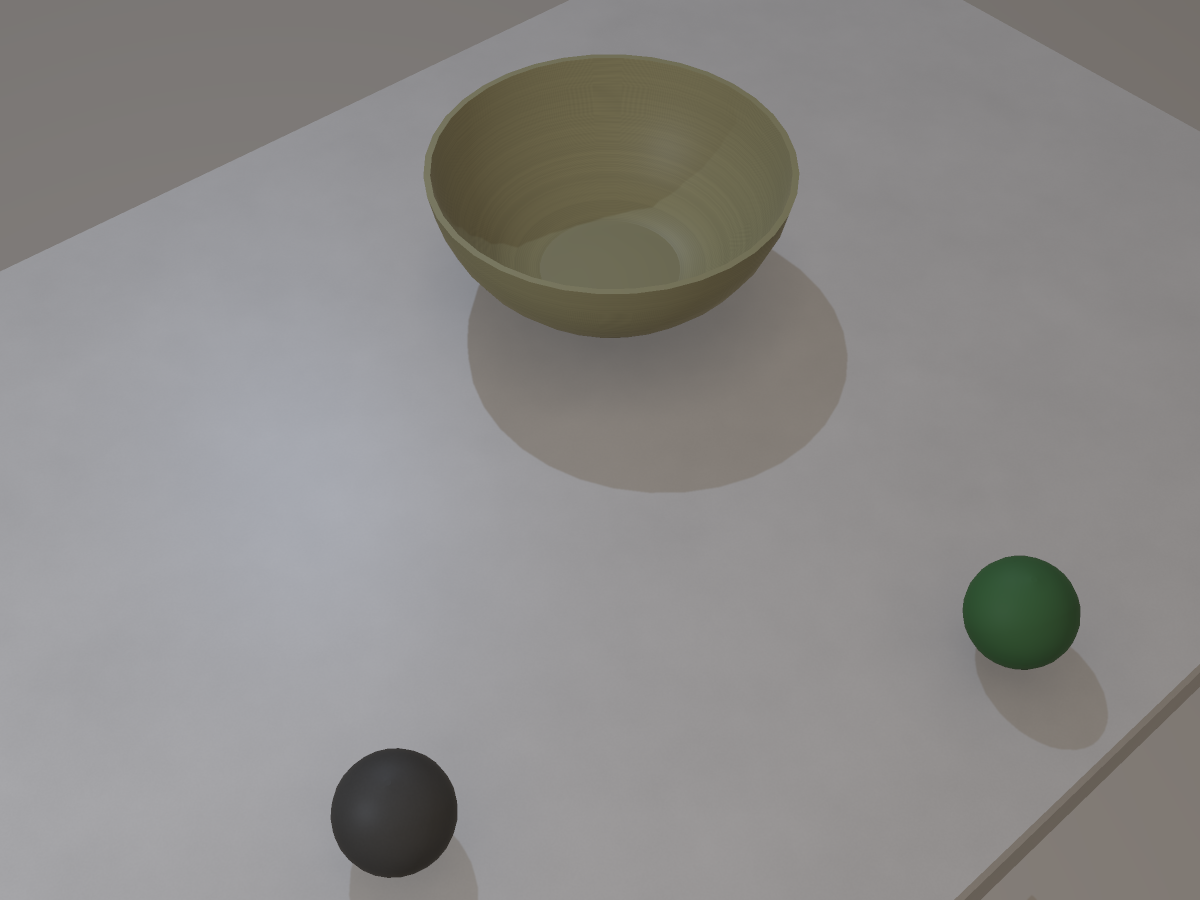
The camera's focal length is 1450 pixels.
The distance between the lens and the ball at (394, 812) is 47.4 cm.
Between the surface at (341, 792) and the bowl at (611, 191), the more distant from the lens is the bowl at (611, 191).
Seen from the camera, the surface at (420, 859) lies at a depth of 48.1 cm.
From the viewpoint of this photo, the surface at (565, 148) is 71.9 cm away.
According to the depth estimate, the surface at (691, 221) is 71.0 cm from the camera.
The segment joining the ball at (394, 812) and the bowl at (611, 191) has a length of 35.8 cm.
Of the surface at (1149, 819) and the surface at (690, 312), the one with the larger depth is the surface at (1149, 819).
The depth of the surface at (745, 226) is 68.5 cm.
